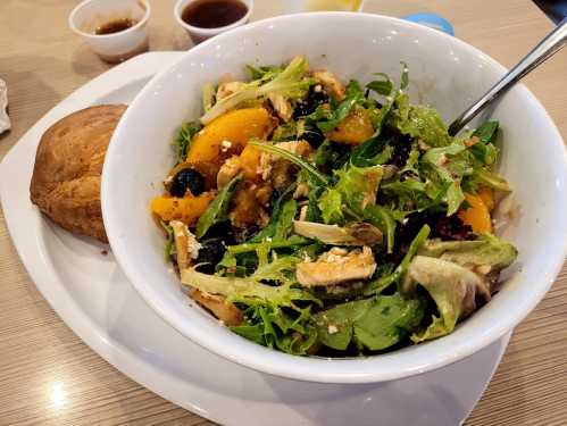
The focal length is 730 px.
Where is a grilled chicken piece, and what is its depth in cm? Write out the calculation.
Pixel: (336, 267)
Opposite edges: (297, 275), (373, 260)
Size in pixels = √((373 − 297)² + (275 − 260)²) = 77 px
Real size ≈ 3.8 cm
Distance = focal length × real size ÷ size in pixels = 730 × 3.8 ÷ 77 = 36.0 cm
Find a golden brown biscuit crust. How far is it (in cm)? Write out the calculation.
Pixel: (74, 169)
Opposite edges: (64, 227), (86, 108)
Size in pixels = √((86 − 64)² + (227 − 108)²) = 121 px
Real size ≈ 7.9 cm
Distance = focal length × real size ÷ size in pixels = 730 × 7.9 ÷ 121 = 47.7 cm
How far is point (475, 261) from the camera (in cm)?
36.3
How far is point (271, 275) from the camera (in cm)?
37.3
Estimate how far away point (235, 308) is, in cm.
37.2
